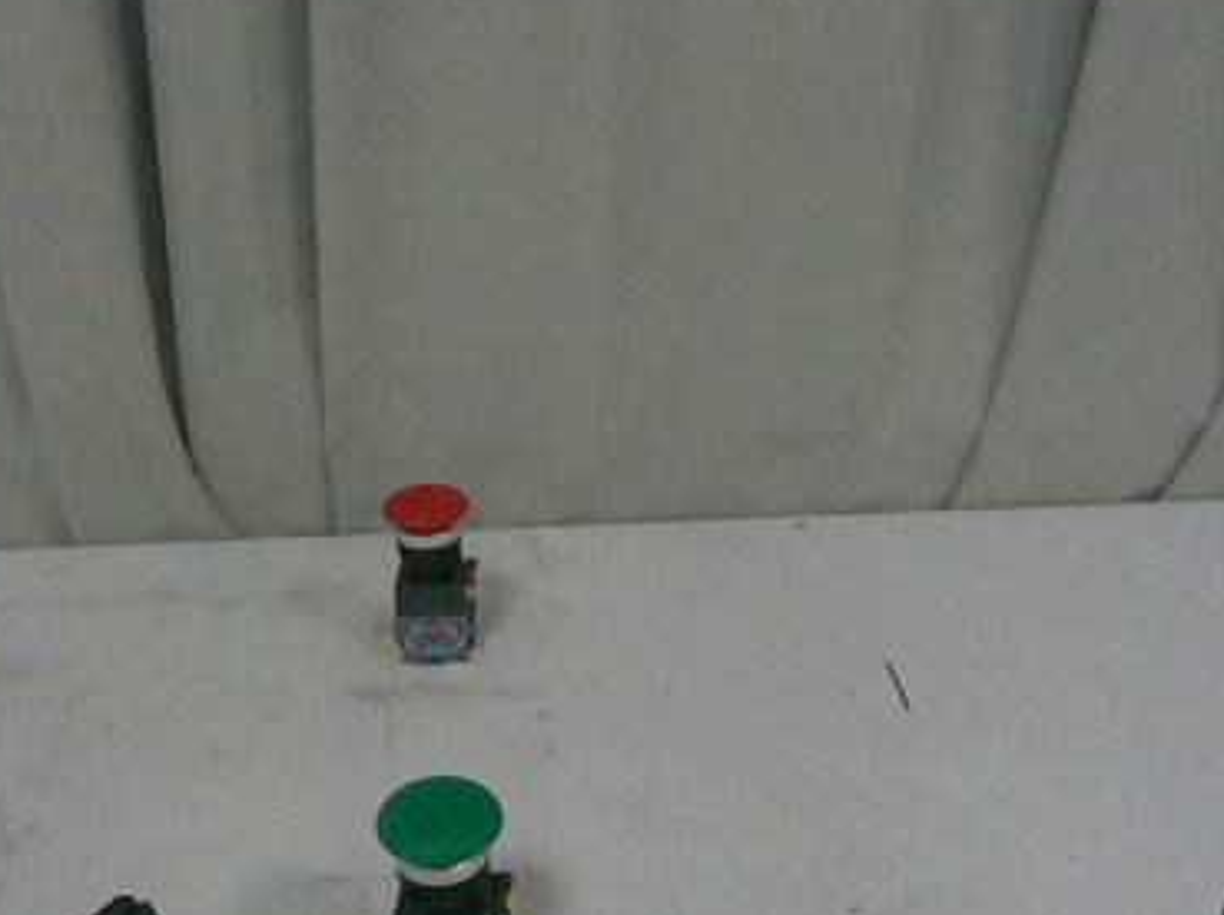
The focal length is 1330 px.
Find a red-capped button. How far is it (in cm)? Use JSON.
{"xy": [422, 508], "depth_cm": 57.3}
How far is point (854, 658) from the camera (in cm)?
59.9
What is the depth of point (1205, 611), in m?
0.626
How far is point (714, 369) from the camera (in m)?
0.652
